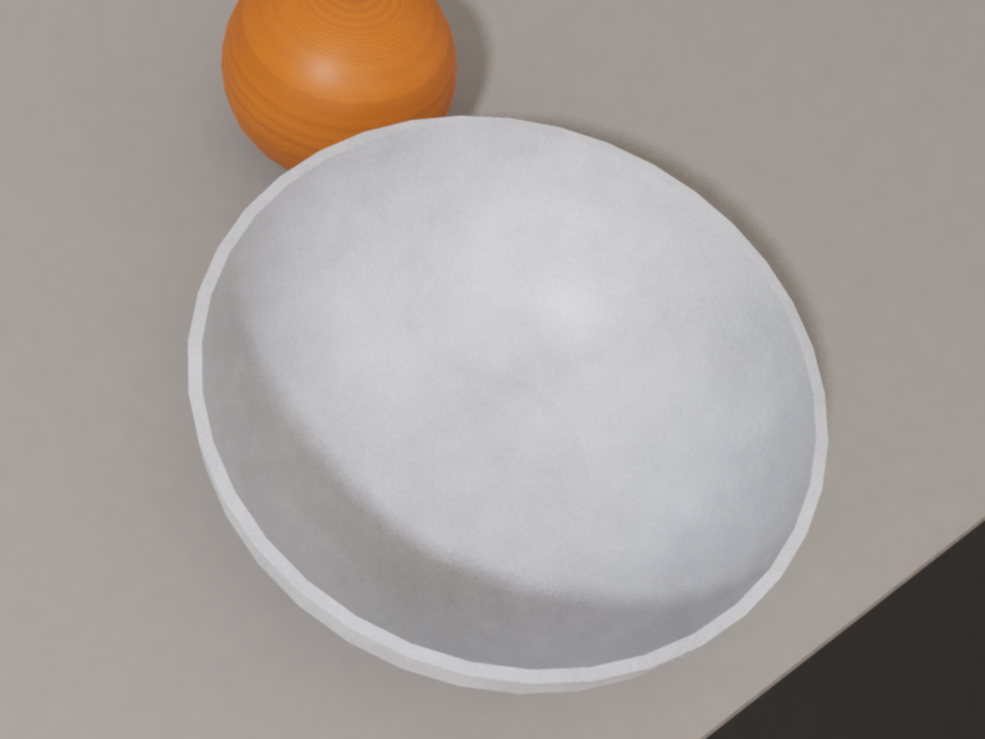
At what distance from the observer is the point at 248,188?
0.414 m

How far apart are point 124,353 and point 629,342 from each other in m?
0.135

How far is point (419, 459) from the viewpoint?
375mm

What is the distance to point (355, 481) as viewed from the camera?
36.8 centimetres

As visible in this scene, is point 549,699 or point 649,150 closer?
point 549,699

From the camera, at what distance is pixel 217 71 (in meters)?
0.433

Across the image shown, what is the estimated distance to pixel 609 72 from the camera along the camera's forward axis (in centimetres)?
46.5

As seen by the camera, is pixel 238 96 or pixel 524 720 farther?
pixel 238 96

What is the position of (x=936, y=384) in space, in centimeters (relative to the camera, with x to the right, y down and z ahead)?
(13.2, 0.4, 42.7)

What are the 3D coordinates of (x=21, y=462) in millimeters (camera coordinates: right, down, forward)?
(-117, 23, 357)

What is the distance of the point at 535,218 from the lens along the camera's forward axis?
391mm

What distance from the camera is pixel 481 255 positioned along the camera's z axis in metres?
0.394

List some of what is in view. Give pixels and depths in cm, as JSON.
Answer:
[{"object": "bowl", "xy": [506, 404], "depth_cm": 38.9}]

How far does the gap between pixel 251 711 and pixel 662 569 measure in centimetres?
10.6

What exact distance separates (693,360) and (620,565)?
2.33 inches

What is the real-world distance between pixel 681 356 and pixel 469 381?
0.058 m

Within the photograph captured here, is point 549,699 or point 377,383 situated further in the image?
point 377,383

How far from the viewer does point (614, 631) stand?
1.130ft
